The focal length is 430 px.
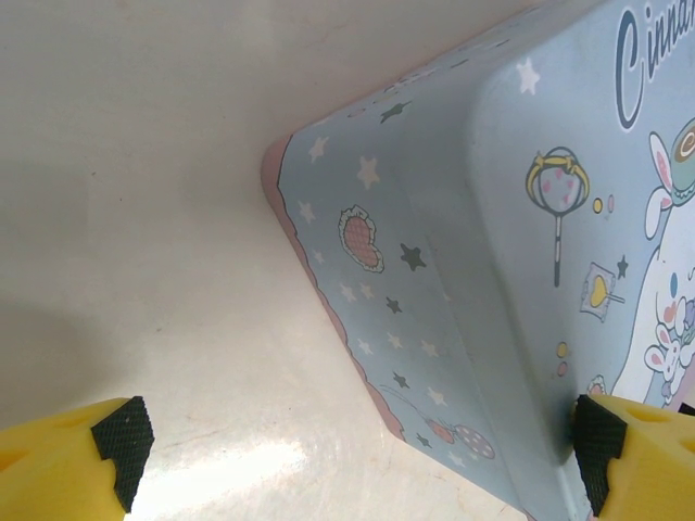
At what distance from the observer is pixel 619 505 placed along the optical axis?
77mm

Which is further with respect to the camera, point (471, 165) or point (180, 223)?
point (180, 223)

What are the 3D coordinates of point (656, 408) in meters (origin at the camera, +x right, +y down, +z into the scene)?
(0.059, 0.029, 0.080)

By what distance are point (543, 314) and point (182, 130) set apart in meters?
0.094

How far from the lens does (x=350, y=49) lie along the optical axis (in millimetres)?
135

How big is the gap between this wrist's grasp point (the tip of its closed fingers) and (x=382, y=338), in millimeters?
29

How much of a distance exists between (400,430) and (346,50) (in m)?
0.130

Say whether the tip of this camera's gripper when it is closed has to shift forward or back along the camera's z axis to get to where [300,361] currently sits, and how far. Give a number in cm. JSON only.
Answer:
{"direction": "forward", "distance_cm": 4.2}

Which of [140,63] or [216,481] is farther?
[216,481]

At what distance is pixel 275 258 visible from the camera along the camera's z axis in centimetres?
12.7

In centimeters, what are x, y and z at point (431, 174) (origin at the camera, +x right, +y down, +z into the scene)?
(1.3, -1.4, 6.9)

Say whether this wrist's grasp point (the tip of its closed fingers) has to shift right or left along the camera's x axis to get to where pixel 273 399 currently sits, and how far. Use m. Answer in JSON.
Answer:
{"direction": "left", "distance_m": 0.025}

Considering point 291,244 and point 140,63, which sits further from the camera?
point 291,244

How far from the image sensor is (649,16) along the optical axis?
9.6cm

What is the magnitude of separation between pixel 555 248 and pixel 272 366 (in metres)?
0.086

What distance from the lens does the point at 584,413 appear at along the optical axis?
8.7 cm

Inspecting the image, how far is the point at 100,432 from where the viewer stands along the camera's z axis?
0.257 feet

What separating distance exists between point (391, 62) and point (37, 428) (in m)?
0.139

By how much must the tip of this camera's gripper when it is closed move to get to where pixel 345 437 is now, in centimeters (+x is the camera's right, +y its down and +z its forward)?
(-0.3, 2.9, 5.7)

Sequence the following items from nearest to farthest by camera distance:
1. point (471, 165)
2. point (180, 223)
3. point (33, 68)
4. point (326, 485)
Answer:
point (471, 165)
point (33, 68)
point (180, 223)
point (326, 485)

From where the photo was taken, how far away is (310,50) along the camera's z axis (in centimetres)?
12.7

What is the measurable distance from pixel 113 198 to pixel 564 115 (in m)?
0.098

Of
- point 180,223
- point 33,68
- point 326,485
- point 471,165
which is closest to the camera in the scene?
point 471,165

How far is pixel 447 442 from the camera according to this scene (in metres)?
0.126

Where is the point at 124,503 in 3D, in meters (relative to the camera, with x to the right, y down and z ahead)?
(-0.046, 0.050, 0.086)

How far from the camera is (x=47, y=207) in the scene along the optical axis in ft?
0.302

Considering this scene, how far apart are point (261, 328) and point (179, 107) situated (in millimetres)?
64
